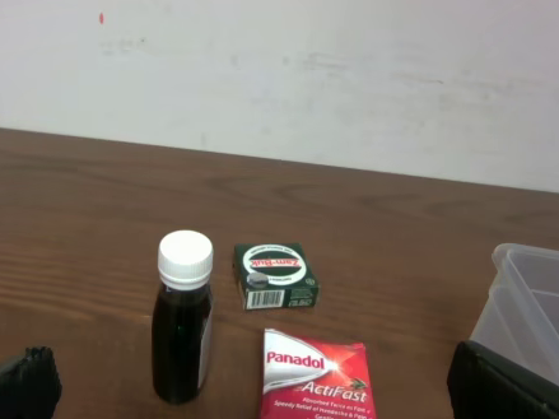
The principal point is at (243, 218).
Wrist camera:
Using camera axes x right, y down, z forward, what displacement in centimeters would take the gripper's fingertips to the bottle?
(-3.3, 1.8, 13.4)
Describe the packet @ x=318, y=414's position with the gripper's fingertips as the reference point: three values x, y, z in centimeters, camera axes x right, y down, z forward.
(4.4, 7.7, 13.8)
